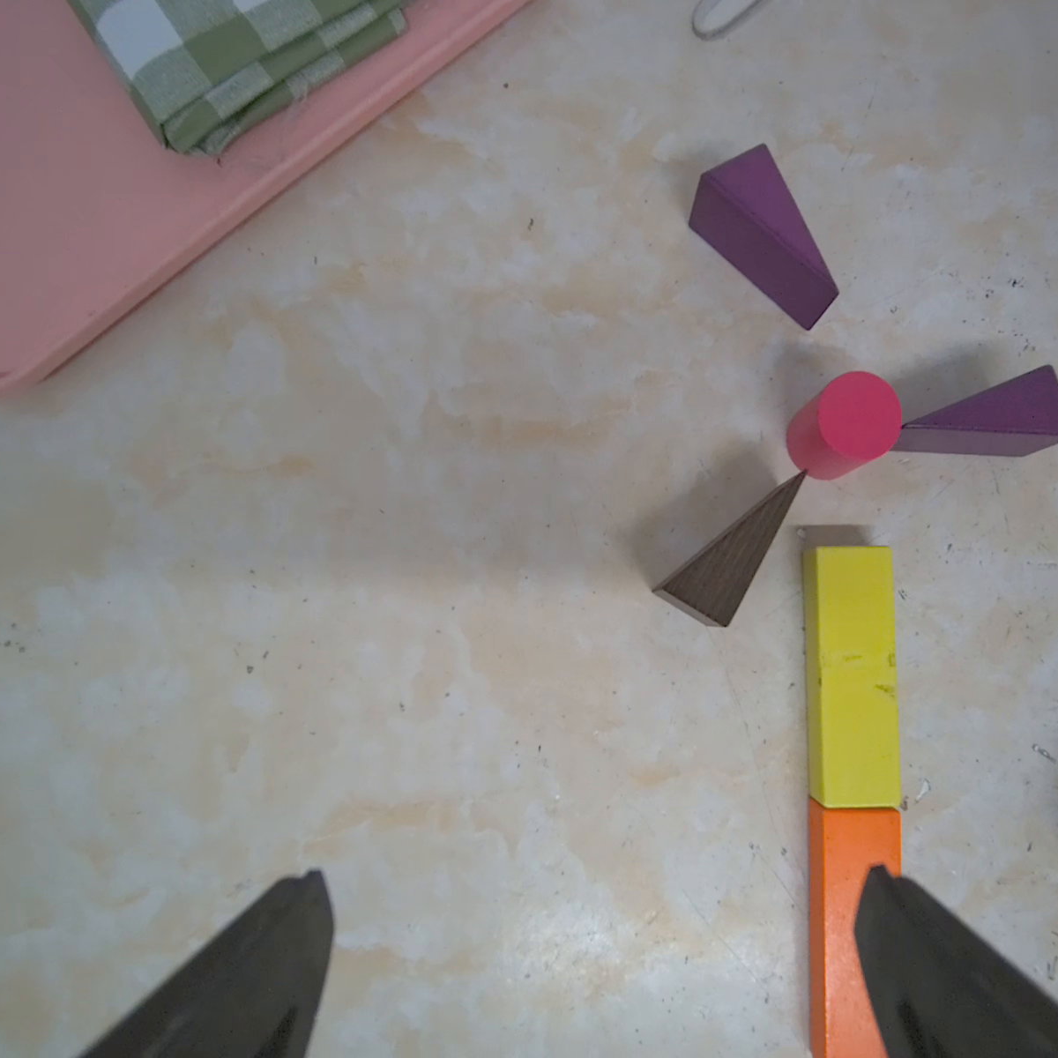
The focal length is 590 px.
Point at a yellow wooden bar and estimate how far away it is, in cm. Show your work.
Pixel: (847, 600)
Edge pixels: (807, 678), (895, 676)
Apparent size = √((895 - 807)² + (678 - 676)²) = 88 px
Actual size ≈ 3.1 cm
Distance from the camera = focal length × actual size / apparent size = 590 × 3.1 / 88 = 20.8 cm
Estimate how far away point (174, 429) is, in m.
0.231
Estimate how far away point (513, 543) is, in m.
0.230
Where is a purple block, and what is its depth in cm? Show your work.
Pixel: (747, 218)
Edge pixels: (731, 264), (806, 225)
Apparent size = √((806 - 731)² + (264 - 225)²) = 85 px
Actual size ≈ 3.0 cm
Distance from the camera = focal length × actual size / apparent size = 590 × 3.0 / 85 = 20.8 cm
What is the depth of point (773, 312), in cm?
23.8
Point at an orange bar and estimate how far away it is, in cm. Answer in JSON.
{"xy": [853, 835], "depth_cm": 21.2}
